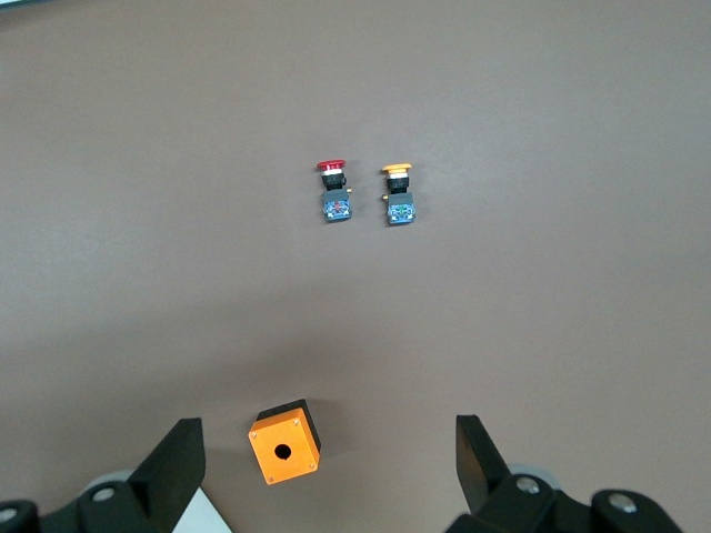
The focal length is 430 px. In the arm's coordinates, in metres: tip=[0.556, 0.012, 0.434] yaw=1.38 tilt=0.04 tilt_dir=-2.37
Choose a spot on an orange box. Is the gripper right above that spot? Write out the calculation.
Orange box: at (284, 441)
Where the gripper would land: (358, 281)
Error right in the image ≈ -0.098 m
Error up in the image ≈ -0.203 m
Image right, in the arm's axes = (cos(yaw), sin(yaw)) = (cos(1.38), sin(1.38)) = (0.190, 0.982)
Image up, in the arm's axes = (-sin(yaw), cos(yaw)) = (-0.982, 0.190)
Move = error right × image right + error up × image up = -0.098 × (0.190, 0.982) + (-0.203) × (-0.982, 0.190) = (0.181, -0.135) m
Goal = tip + move = (0.556, 0.012) + (0.181, -0.135) = (0.737, -0.123) m
Length of the move = √(0.181² + (-0.135)²) = 0.226 m
Lined up (within 0.02 m)? 0.226 ≥ 0.02, so no
